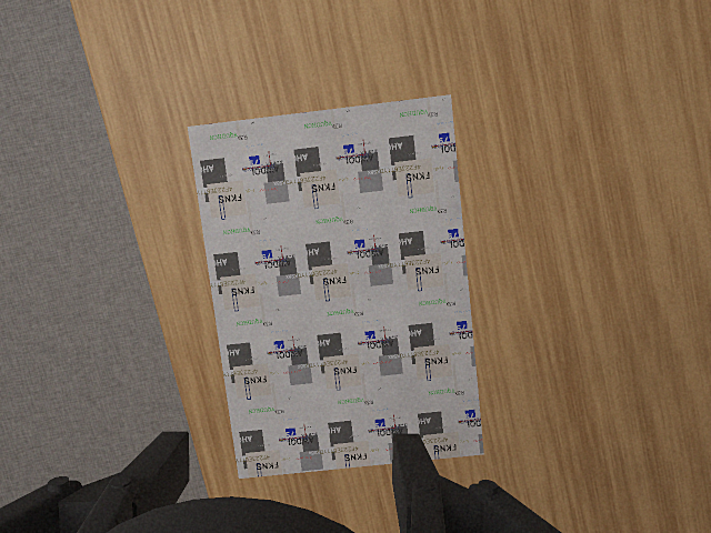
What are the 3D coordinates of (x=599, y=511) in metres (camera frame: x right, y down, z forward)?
(0.208, 0.209, 0.429)

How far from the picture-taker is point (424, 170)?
401 millimetres

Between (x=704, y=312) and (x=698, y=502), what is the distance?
0.16m

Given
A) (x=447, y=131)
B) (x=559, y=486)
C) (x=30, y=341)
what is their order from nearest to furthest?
(x=447, y=131) < (x=559, y=486) < (x=30, y=341)

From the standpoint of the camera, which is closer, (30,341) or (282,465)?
(282,465)

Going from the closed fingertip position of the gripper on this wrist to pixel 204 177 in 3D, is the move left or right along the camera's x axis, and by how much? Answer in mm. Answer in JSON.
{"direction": "left", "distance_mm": 101}

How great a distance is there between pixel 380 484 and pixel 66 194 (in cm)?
97.5

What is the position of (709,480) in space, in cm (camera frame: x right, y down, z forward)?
(29.8, 18.0, 42.4)

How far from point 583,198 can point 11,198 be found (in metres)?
1.15

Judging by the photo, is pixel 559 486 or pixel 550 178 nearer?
pixel 550 178

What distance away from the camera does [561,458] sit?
0.42 meters

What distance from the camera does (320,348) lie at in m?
0.42

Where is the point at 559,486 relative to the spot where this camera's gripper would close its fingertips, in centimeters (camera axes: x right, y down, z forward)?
(19.3, 12.7, 26.8)

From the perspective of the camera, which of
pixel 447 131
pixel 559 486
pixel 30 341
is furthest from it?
pixel 30 341

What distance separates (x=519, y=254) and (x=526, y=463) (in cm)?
17.7

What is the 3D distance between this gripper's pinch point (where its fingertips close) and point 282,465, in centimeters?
29.5

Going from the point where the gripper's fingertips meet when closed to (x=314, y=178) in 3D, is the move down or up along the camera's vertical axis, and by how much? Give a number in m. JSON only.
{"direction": "up", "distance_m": 0.131}

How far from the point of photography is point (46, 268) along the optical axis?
1.10m

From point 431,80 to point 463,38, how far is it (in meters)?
0.04

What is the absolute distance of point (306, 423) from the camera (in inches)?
16.75

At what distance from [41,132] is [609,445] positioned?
117.3 cm

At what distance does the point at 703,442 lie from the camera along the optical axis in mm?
421

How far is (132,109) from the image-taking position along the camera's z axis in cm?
40.1

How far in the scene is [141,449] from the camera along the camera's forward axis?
3.736 feet

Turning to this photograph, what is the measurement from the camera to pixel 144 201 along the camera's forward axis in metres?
0.41

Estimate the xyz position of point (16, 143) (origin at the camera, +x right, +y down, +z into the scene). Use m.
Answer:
(-0.722, -0.261, 1.071)
